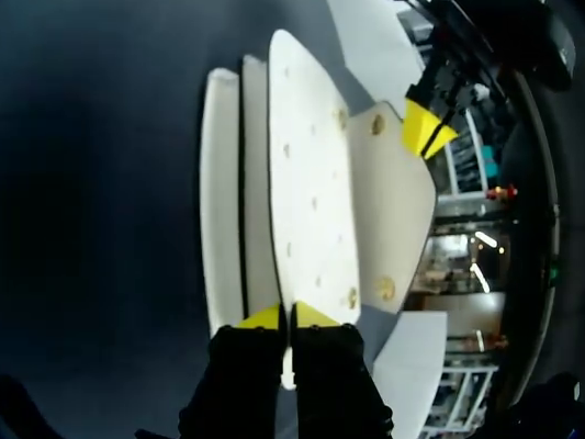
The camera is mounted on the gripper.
### Tell me how much more distant the point at (449, 256) is than the point at (369, 51).
(a) 66.3 inches
(b) 107.8 inches
(b)

### How far away does the point at (239, 276) sit from the point where this was shot?
(a) 5.4 inches
(b) 10.8 inches
(a)

### If I'm looking through this camera, how far away is the point at (448, 356)?
(a) 44.9 inches
(b) 76.4 inches
(c) 26.4 inches
(d) 15.5 inches
(b)

### So how far is the point at (448, 356) from the point at (396, 62)?
(a) 53.4 inches
(b) 117.3 inches
(c) 24.3 inches
(b)

### What distance separates the point at (396, 62) from the camera?
(a) 22.3 inches
(b) 14.1 inches
(c) 35.3 inches
(d) 55.7 inches
(b)

### Depth reading at the point at (292, 173)?
(a) 8.1 inches
(b) 4.6 inches
(b)

### Judge whether the point at (430, 278) lies more than 230 inches away from the camera.
(a) Yes
(b) No
(b)

